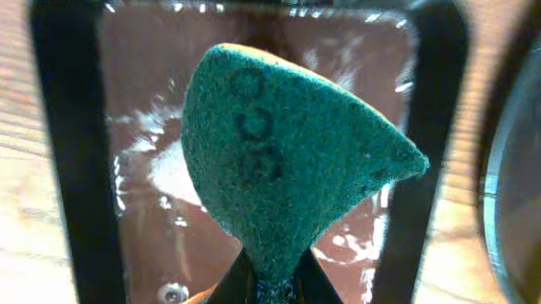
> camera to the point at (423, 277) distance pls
22.5 centimeters
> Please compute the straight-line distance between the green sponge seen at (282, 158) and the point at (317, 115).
1.3 centimeters
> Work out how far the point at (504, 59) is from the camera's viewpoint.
17.5 centimeters
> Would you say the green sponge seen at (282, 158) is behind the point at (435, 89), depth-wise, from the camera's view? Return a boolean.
False
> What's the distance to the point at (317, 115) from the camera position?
7.2 centimeters
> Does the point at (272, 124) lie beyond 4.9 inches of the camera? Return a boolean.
False
